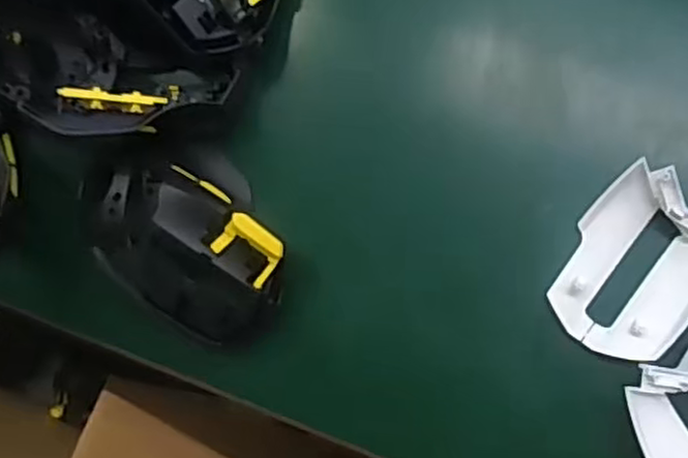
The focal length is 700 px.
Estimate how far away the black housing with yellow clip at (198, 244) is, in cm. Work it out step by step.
Endpoints: (201, 146), (201, 338)
True size ≈ 9.0 cm
Apparent size = 338 − 146 = 192 px
Distance from the camera = focal length × true size / apparent size = 700 × 9.0 / 192 = 32.8 cm
